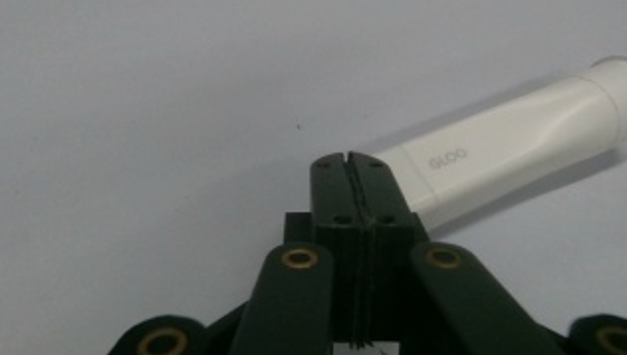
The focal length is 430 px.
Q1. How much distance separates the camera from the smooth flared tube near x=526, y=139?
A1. 11.3 cm.

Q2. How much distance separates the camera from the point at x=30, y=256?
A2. 11.0 cm.

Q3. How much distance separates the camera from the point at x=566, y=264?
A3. 11.8 cm.

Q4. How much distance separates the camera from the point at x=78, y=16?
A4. 15.2 cm.

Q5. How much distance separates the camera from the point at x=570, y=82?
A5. 12.1 cm.

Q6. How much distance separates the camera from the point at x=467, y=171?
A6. 10.9 cm.

